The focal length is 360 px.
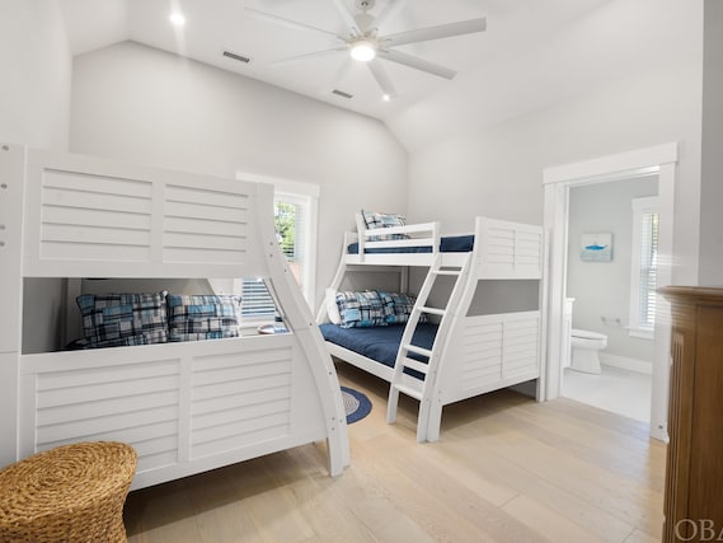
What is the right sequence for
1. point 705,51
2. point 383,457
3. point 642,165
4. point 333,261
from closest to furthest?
point 705,51 → point 383,457 → point 642,165 → point 333,261

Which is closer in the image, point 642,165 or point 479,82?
point 642,165

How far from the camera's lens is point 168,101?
3067 mm

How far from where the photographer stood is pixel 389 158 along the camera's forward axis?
4455 millimetres

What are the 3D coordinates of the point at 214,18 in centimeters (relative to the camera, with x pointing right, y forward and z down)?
(-108, 264, -186)

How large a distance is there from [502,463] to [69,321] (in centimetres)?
314

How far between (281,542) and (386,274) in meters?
3.19

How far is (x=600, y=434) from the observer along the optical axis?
2.52 metres

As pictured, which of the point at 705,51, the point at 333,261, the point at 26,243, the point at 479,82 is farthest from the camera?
the point at 333,261

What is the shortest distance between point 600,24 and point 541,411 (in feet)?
9.33

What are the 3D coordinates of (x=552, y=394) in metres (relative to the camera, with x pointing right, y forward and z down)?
(1.66, 3.19, 1.08)

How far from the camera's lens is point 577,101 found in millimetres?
2973

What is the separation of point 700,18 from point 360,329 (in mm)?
3196

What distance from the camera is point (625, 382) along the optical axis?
377cm

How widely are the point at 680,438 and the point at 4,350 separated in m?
2.01

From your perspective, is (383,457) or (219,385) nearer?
(219,385)

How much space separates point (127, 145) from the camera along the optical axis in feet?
9.47

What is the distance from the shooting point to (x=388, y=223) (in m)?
4.01

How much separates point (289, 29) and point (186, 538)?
319 centimetres

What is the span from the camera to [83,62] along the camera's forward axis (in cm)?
270

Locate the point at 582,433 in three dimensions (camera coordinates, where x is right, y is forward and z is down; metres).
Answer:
(1.53, 2.54, 1.12)

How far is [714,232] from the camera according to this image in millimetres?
1502
